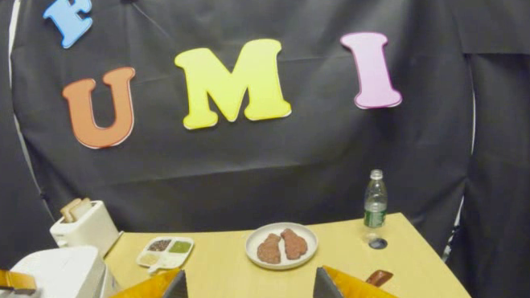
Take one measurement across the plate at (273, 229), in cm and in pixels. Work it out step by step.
Actual span ≈ 20.0 cm
Edge pixels: (245, 246), (317, 246)
Span in pixels = 317 - 245 = 72 px
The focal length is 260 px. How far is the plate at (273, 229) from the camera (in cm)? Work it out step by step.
Depth = focal length · actual span / span in pixels = 260 · 20.0 / 72 = 72.2 cm
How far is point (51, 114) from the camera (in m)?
0.776
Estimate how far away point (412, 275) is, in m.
0.467
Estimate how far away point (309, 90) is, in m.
0.789
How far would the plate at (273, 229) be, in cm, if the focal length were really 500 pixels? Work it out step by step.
Depth = focal length · actual span / span in pixels = 500 · 20.0 / 72 = 138.9 cm
